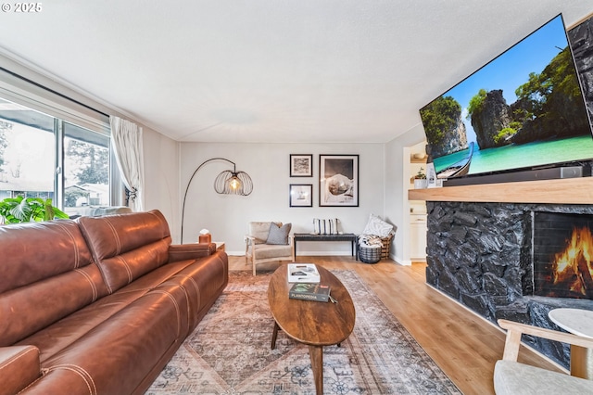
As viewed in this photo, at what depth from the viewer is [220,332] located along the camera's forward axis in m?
2.15

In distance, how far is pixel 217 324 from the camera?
229 cm

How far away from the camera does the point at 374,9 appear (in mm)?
1470

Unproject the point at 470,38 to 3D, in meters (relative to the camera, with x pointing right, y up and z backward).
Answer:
(1.27, 1.17, -1.75)

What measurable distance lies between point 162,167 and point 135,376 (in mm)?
3835

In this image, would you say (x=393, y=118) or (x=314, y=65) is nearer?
(x=314, y=65)

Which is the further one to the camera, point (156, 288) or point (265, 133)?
point (265, 133)

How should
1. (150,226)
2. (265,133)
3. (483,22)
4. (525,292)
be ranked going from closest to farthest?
(483,22), (525,292), (150,226), (265,133)

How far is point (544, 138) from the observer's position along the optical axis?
1691mm

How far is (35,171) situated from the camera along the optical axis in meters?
2.36

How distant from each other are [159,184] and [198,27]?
3.35 m

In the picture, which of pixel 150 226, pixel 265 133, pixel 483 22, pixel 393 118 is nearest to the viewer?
pixel 483 22

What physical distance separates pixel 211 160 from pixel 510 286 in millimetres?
4935

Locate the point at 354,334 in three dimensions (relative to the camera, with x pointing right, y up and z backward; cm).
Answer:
(52, -122, -214)

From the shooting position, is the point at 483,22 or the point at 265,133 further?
the point at 265,133

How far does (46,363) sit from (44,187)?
7.27ft

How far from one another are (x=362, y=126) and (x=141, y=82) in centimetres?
304

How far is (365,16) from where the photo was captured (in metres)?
1.52

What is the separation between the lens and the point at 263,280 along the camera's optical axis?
350 cm

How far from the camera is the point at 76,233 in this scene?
179 cm

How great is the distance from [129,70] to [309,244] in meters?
3.98

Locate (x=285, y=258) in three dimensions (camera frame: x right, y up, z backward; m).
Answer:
(-0.17, -0.99, -3.89)

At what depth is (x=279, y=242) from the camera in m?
4.13
